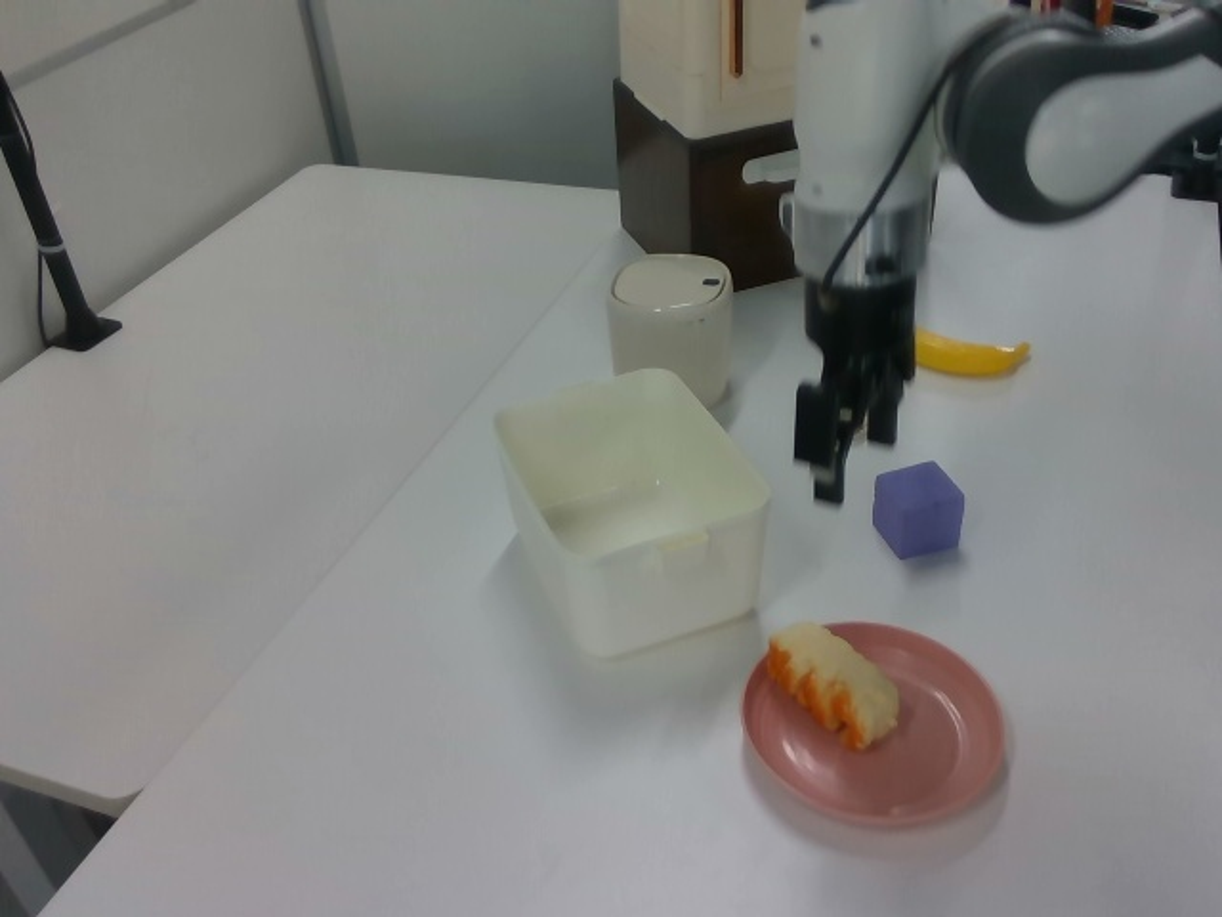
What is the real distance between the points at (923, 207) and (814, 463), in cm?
18.3
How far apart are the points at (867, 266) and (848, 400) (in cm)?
10.4
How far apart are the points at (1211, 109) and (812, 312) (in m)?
0.262
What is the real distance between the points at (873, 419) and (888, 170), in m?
0.236
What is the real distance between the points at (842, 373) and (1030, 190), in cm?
19.1
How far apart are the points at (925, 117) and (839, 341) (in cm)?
15.4
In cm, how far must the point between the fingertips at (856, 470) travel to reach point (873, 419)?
4.8
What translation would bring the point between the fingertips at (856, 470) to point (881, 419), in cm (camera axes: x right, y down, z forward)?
2.3, -3.9, 1.8
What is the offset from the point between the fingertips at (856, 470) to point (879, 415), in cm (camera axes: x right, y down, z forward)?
2.1, -4.2, 1.7
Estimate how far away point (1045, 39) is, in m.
0.651
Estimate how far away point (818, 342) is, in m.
0.796
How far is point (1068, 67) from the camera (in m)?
0.617
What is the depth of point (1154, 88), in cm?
62.1
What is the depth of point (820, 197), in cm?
73.3
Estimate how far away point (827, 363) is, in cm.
79.6
